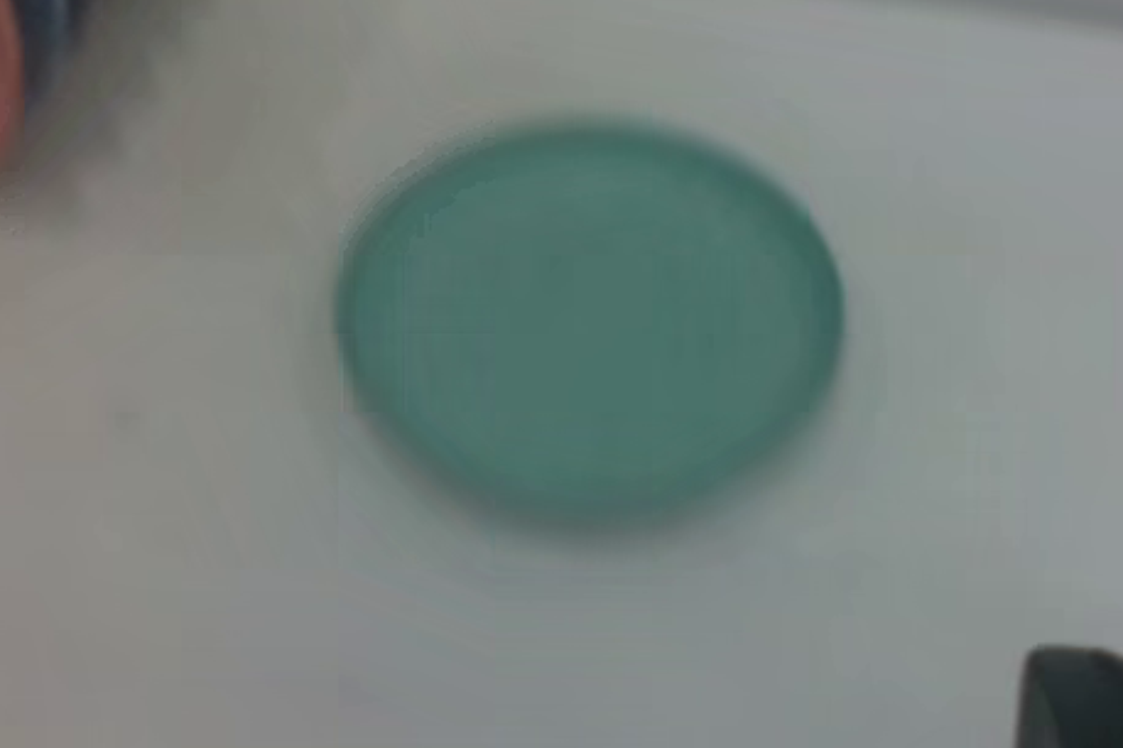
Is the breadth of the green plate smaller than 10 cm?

No

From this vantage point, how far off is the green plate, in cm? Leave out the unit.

61

